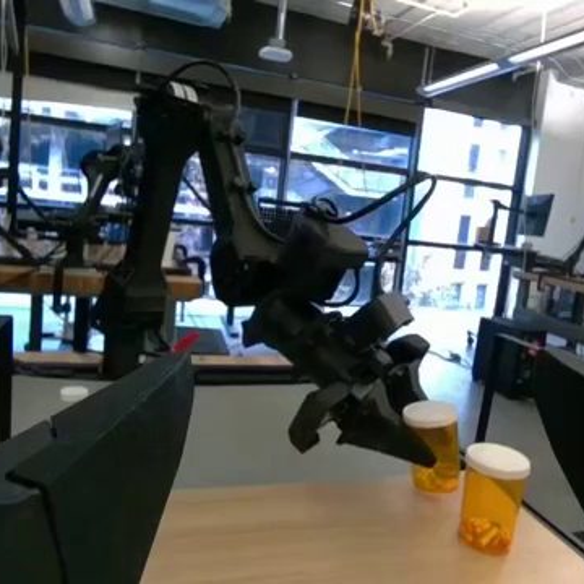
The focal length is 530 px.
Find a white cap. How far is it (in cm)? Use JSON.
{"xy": [497, 461], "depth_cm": 39.5}
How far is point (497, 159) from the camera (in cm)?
455.8
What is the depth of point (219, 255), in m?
0.49
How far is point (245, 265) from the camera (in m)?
0.47
